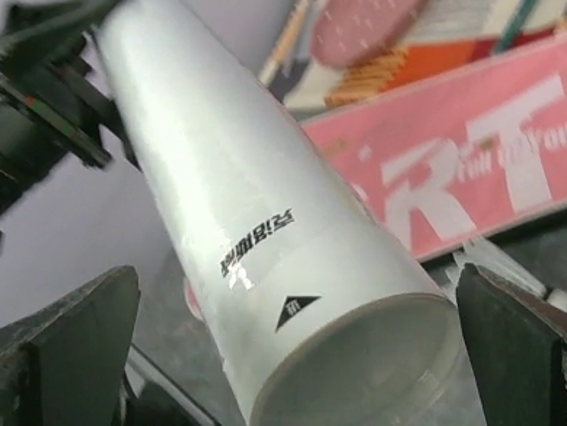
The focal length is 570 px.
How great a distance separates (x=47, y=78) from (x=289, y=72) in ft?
1.66

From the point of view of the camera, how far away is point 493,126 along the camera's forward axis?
0.44m

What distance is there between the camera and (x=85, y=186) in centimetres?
80.3

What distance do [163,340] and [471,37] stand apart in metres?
0.49

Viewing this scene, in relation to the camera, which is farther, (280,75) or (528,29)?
(280,75)

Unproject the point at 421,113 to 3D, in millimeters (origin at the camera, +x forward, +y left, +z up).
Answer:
(516, -127, 92)

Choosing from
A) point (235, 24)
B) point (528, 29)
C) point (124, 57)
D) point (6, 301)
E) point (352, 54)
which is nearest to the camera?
point (124, 57)

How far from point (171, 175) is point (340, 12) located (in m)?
0.61

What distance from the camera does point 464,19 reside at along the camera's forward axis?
56.6 cm

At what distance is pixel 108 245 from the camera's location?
32.67 inches

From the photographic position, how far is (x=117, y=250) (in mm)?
838

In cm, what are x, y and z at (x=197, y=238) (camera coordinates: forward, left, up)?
(18.3, 2.7, -0.8)

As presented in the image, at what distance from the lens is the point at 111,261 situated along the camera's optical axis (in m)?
0.83

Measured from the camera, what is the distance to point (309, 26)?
0.83 meters

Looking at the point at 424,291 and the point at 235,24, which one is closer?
the point at 424,291

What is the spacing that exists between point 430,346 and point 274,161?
0.07m

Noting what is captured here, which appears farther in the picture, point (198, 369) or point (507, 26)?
point (198, 369)

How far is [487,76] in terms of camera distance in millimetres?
473

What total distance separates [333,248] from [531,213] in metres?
0.28

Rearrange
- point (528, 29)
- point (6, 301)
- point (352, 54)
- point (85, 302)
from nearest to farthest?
1. point (85, 302)
2. point (528, 29)
3. point (352, 54)
4. point (6, 301)

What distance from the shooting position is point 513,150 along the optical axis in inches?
16.36

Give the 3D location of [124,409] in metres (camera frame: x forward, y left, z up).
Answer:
(0.539, 0.148, -0.183)

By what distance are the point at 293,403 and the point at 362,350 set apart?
23 millimetres
